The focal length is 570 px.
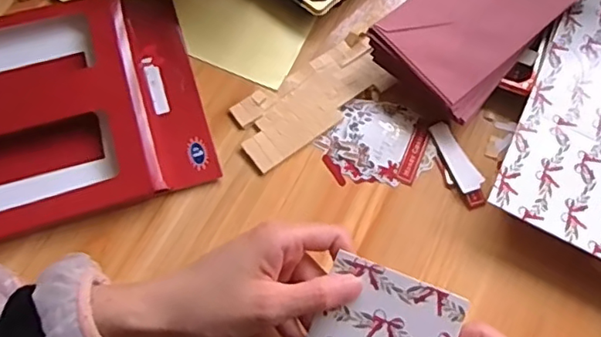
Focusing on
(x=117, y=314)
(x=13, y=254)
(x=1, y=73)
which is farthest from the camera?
(x=1, y=73)

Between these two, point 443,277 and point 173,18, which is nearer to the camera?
point 443,277

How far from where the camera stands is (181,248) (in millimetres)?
418

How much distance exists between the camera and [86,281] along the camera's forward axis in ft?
1.142

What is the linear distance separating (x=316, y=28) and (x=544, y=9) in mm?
193

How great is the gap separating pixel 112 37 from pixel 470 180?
0.314 metres

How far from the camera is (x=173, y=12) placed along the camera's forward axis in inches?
19.73

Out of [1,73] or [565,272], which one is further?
[1,73]

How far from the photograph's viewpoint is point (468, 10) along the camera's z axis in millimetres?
455

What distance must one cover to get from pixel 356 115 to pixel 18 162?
0.858ft

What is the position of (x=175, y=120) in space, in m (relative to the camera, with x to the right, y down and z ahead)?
(-0.099, -0.039, 0.454)

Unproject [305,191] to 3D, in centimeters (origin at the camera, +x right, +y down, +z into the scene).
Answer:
(0.4, 1.7, 43.7)

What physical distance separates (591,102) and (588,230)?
108 mm

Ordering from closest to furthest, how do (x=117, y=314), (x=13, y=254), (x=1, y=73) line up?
1. (x=117, y=314)
2. (x=13, y=254)
3. (x=1, y=73)

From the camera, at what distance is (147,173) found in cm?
42.6

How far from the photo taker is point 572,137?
428mm

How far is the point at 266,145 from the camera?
448 mm

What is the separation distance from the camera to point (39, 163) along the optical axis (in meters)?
0.433

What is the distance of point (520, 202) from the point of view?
0.406m

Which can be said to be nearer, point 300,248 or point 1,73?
point 300,248

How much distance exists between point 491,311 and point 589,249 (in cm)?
8.1

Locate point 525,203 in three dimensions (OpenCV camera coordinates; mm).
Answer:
(163, 25, 406)

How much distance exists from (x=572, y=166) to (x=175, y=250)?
29.9cm
